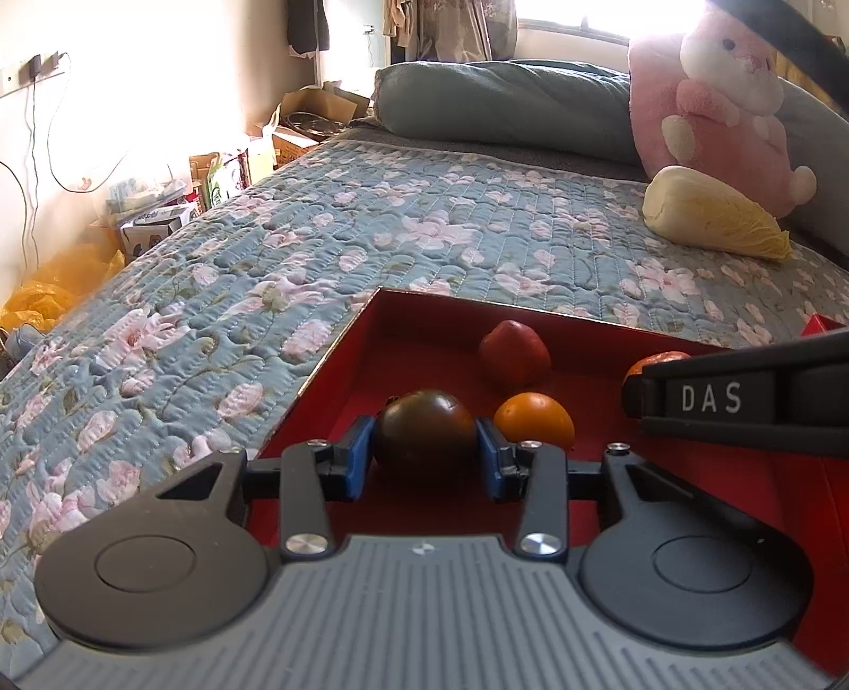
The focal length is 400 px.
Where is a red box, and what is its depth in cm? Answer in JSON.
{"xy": [340, 346], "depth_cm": 17.5}
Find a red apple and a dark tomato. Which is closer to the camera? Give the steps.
Red apple: pixel (514, 352), depth ≈ 17.9 cm
Dark tomato: pixel (425, 437), depth ≈ 12.9 cm
Depths: 12.9 < 17.9
Closer to the camera: dark tomato
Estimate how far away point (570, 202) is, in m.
0.409
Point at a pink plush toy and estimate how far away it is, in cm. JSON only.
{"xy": [715, 100], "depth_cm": 36.3}
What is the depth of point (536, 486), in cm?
8.1
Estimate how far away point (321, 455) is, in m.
0.105
